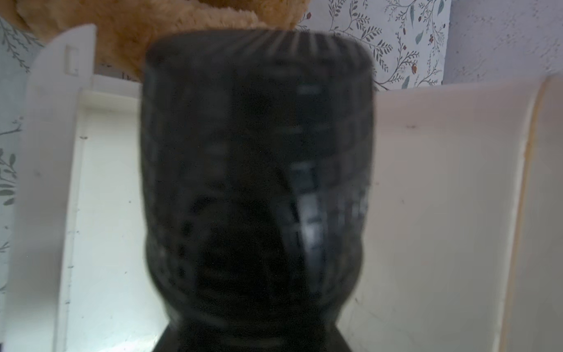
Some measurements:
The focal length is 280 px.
Compute the depth of the surface at (394, 68) in camera coordinates. Round it. Use a full sentence.
Answer:
From where the picture was taken, the surface at (394, 68) is about 41 cm away.
How far is the surface at (64, 49) from me, looking through this camera? Round it. Use a full sentence.
Answer:
The distance from the camera to the surface at (64, 49) comes out to 8 cm.
camera to the surface at (55, 155) distance pls
Round it. Use a full sentence.
Answer:
The picture puts the surface at (55, 155) at a depth of 8 cm.
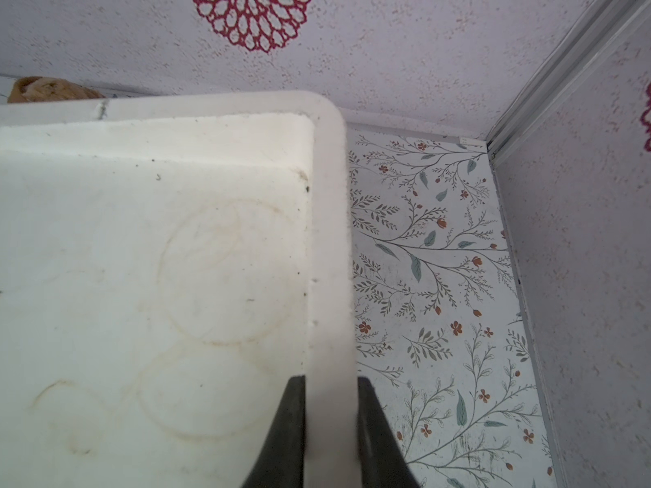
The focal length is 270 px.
Compute the depth of the surface at (9, 398) in camera coordinates. Round it. Use a full sentence.
Answer:
From where the picture was taken, the surface at (9, 398) is about 11 cm away.
How far is the surface at (451, 367) from me, looking through this camera? Round it. Use a full sentence.
Answer:
The distance from the camera to the surface at (451, 367) comes out to 36 cm.
camera to the surface at (330, 144) distance pls
Round it. Use a full sentence.
Answer:
The picture puts the surface at (330, 144) at a depth of 12 cm.
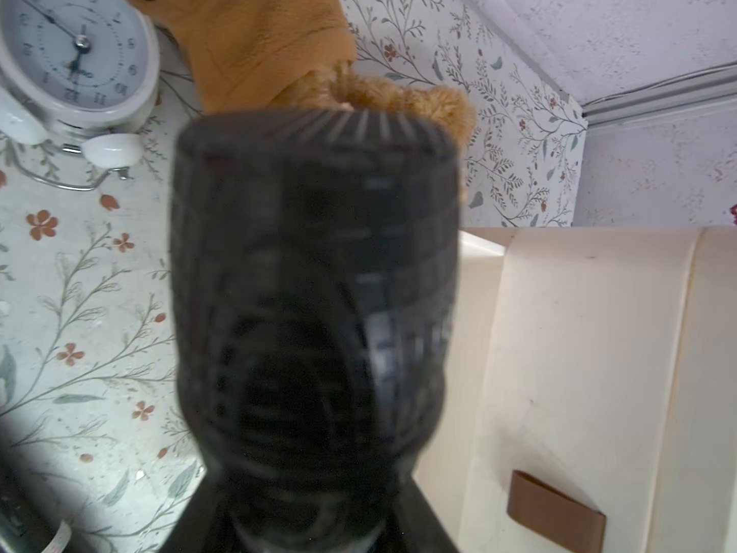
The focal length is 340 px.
Compute the depth of the surface at (307, 532) in camera coordinates. Round it. Use a full sentence.
Answer:
From where the picture was taken, the surface at (307, 532) is about 6 cm away.
How far is the surface at (678, 274) from me, looking through this camera? Round it. Use a full sentence.
Answer:
The distance from the camera to the surface at (678, 274) comes out to 16 cm.
camera to the surface at (621, 137) distance pls
Round it. Use a full sentence.
Answer:
The picture puts the surface at (621, 137) at a depth of 65 cm.
